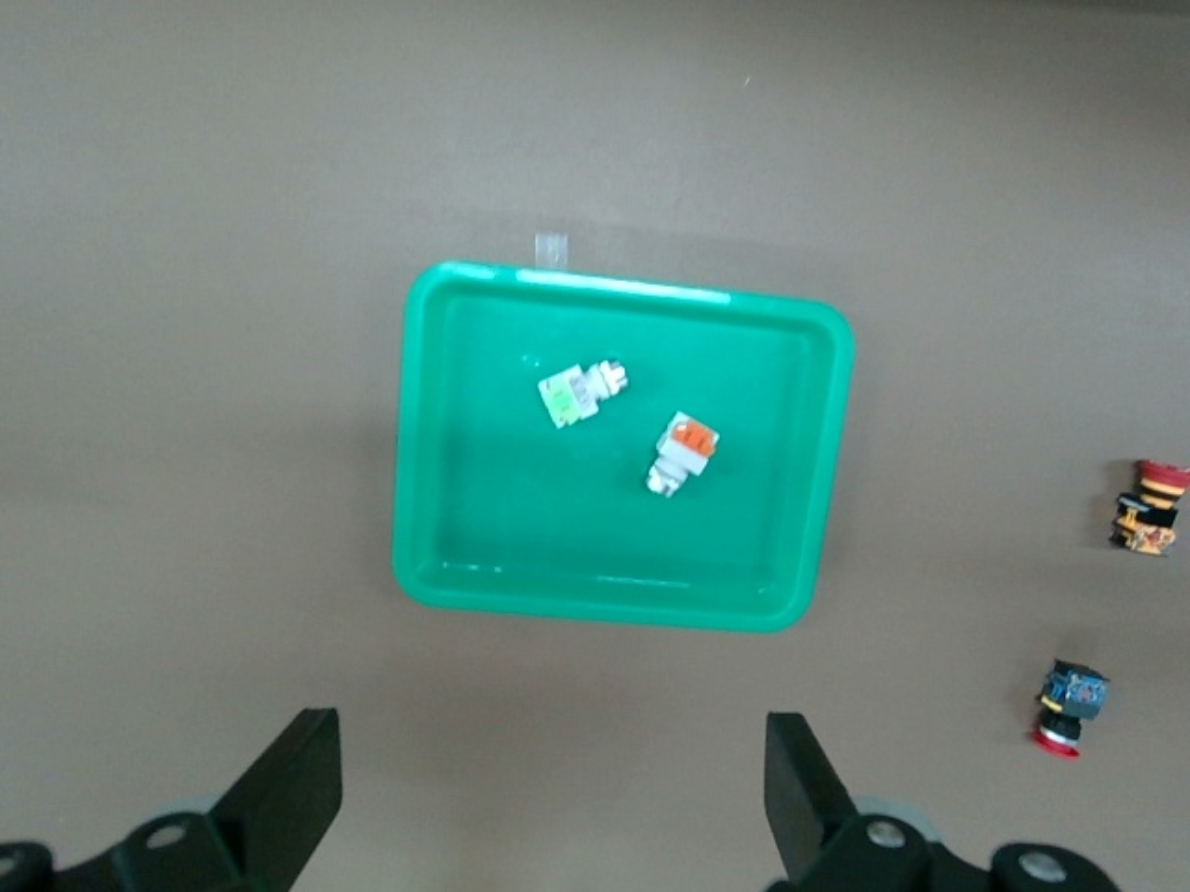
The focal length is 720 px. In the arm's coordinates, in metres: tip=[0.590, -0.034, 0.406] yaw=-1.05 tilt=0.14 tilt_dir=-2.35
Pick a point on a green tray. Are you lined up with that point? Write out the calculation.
Green tray: pixel (465, 558)
Spot straight below the gripper: (566, 422)
Offset right in the image: about -0.085 m
Offset up in the image: about -0.114 m
Image right, in the arm's axes = (cos(yaw), sin(yaw)) = (cos(-1.05), sin(-1.05)) = (0.498, -0.867)
Image up, in the arm's axes = (-sin(yaw), cos(yaw)) = (0.867, 0.498)
Move = offset right * image right + offset up * image up = -0.085 * (0.498, -0.867) + (-0.114) * (0.867, 0.498) = (-0.141, 0.017) m
New position = tip + move = (0.590, -0.034) + (-0.141, 0.017) = (0.449, -0.017) m
Distance to move = sqrt((-0.141)^2 + 0.017^2) = 0.142 m
Lined up (within 0.02 m)? 0.142 >= 0.02, so no
